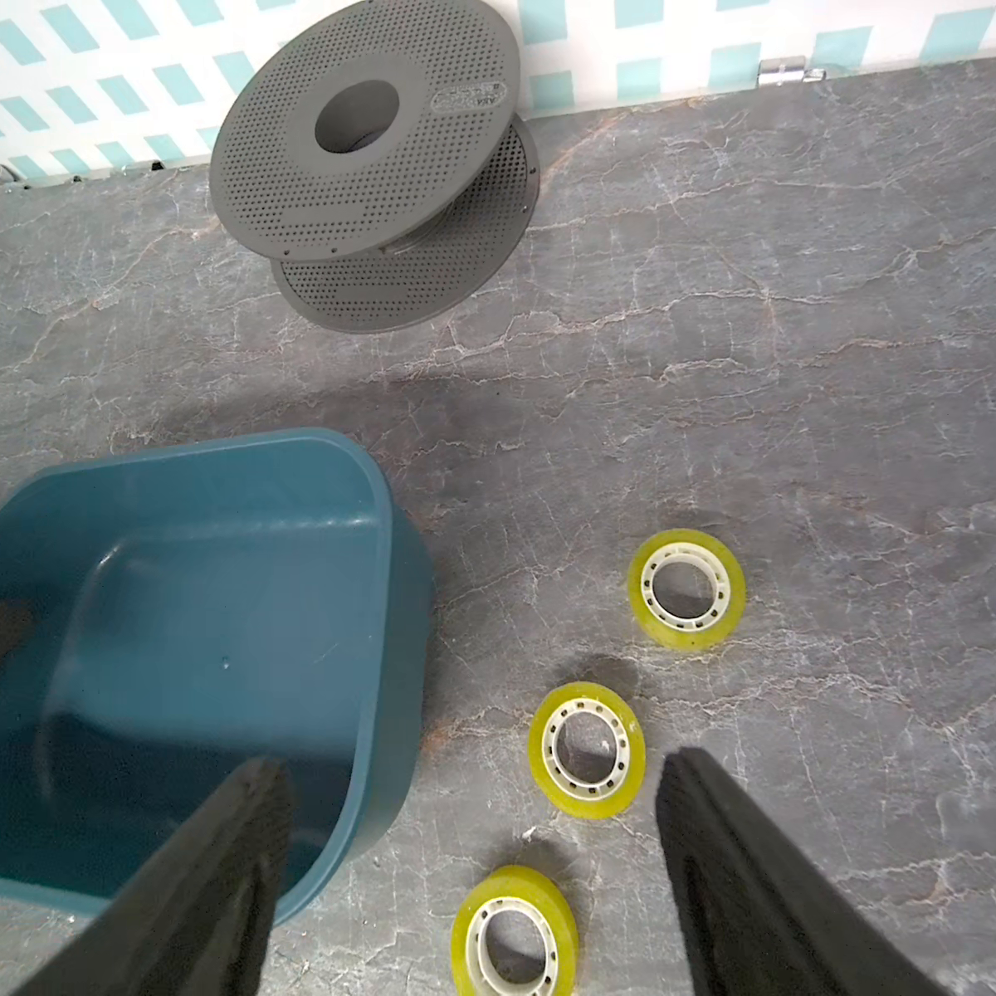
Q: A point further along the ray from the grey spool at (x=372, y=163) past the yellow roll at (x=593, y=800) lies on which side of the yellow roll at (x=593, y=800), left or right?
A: right
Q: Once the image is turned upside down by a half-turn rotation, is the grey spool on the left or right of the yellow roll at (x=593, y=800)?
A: right
